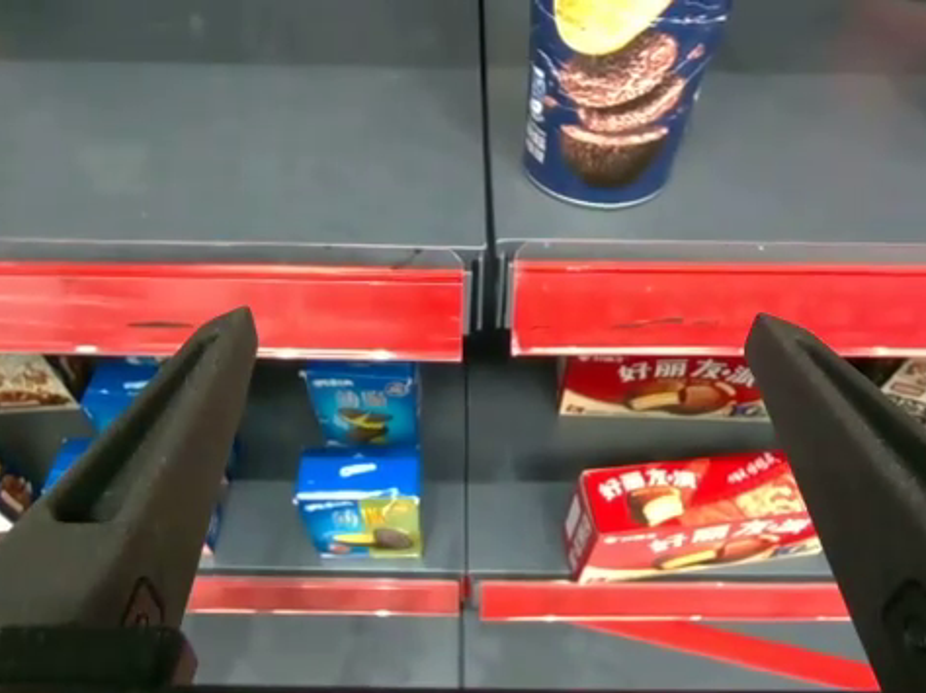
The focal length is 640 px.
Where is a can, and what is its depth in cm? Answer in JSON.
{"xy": [622, 51], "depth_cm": 21.4}
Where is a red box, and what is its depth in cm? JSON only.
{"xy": [669, 516], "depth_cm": 47.9}
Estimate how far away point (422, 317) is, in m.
0.26
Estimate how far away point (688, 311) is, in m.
0.25
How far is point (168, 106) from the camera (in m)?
0.32
